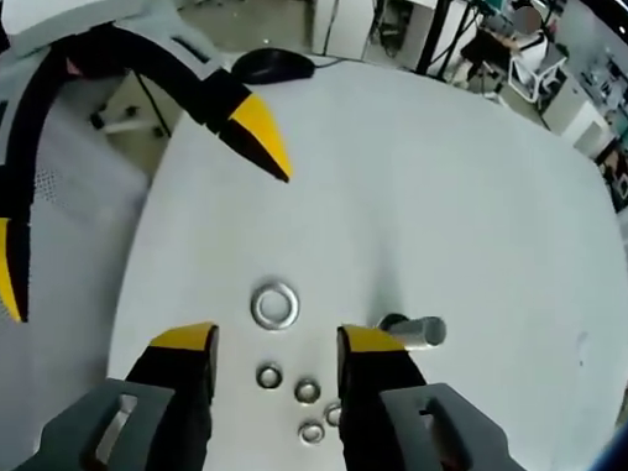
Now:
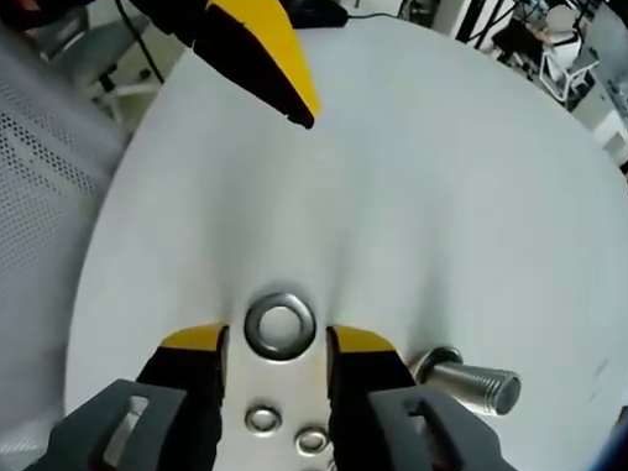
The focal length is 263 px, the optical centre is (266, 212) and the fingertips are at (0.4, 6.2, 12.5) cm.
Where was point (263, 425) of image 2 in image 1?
[268, 383]
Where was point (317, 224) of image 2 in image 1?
[296, 236]
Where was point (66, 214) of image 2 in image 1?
[103, 240]
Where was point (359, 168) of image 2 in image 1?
[327, 194]
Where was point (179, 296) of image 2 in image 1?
[199, 291]
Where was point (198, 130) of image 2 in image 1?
[204, 175]
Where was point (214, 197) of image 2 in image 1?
[220, 221]
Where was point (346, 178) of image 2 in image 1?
[318, 202]
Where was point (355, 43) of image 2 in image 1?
[323, 91]
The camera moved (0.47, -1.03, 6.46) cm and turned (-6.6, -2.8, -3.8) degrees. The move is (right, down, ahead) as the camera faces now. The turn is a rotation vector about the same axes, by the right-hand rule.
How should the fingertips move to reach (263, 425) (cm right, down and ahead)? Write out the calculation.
Same point in image 1: (268, 383)
Lens distortion: too large to triangulate
Estimated depth ≈ 10.3 cm
Right of the camera ≈ -0.2 cm
Down from the camera ≈ 11.0 cm
Offset = (right, down, depth) − fingertips = (-0.2, 11.0, 10.3) − (0.4, 6.2, 12.5) = (-0.6, 4.8, -2.2) cm
Is that point where the fingertips would close? no
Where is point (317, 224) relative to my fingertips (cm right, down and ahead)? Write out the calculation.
Same point in image 1: (296, 236)
Lens distortion: small
Corrected for the turn = (296, 236) rotated by (6.6, 2.8, 3.8) degrees = (308, 208)
Parallax in y = 208 − 224 = -16 px
Pixels from centre = 208 − 212 = -4 px
Depth = (focal length × move down − pixels from centre × move ahead) ÷ parallax = (263 × (-1.03) − (-4) × 6.46) ÷ (-16) = (-270.89 − (-25.84)) ÷ (-16) = -245.05 ÷ (-16) = 15.3 cm
Right of the camera = (x − centre x) × depth ÷ focal length = (317 − 266) × 15.3 ÷ 263 = 3.0 cm
Down from the camera = (y − centre y) × depth ÷ focal length = (224 − 212) × 15.3 ÷ 263 = 0.7 cm
Offset = (right, down, depth) − fingertips = (3.0, 0.7, 15.3) − (0.4, 6.2, 12.5) = (2.6, -5.5, 2.8) cm
Is that point where the fingertips would close? no
